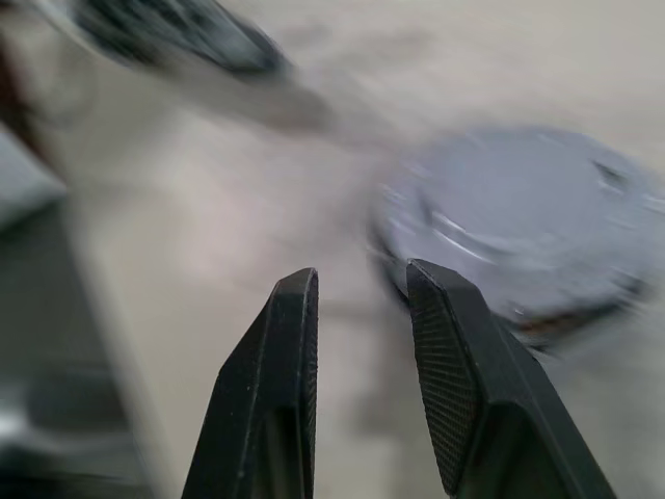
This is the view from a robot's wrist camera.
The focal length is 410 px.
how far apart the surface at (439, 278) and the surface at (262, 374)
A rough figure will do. 4 cm
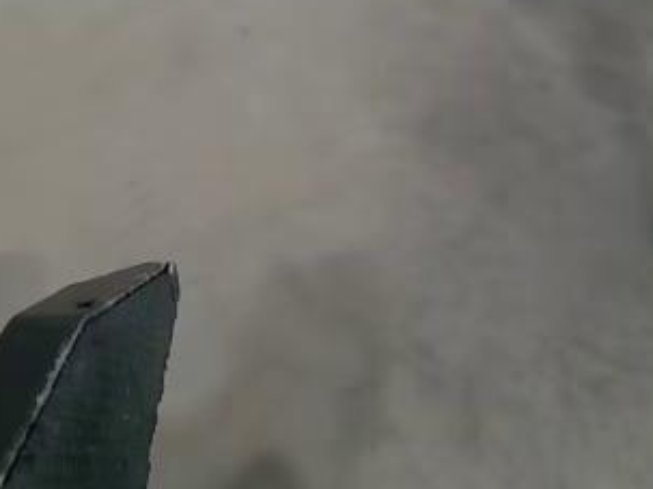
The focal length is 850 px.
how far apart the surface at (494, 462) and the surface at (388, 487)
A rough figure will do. 2 cm
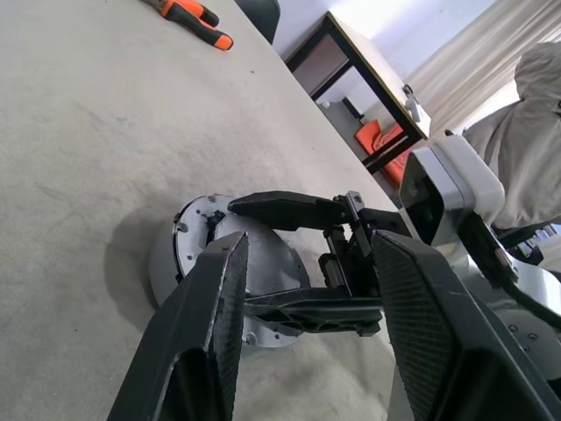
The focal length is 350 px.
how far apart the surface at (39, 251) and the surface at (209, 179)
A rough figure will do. 13 cm
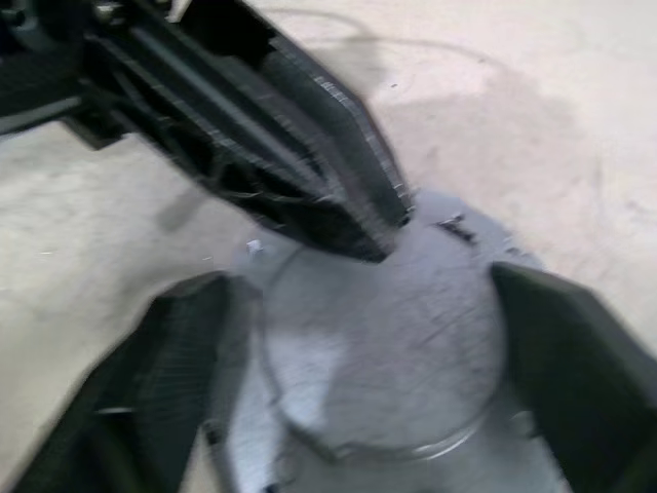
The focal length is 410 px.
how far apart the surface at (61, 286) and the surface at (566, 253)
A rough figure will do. 15 cm
